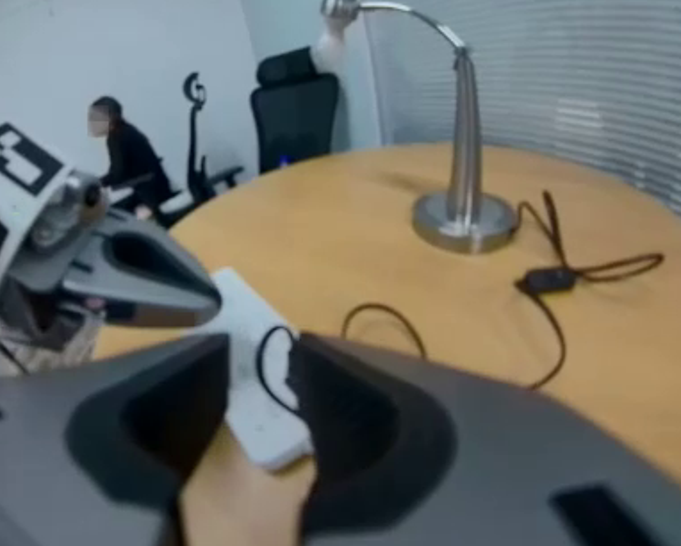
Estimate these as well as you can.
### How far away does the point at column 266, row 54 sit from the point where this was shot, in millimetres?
1344

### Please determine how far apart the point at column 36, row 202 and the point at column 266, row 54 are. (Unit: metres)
1.912

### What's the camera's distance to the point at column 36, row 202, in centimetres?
7.8

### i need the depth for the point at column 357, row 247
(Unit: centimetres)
40.2

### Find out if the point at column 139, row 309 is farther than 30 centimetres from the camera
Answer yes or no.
No

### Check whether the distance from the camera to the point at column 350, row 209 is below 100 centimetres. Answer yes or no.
Yes

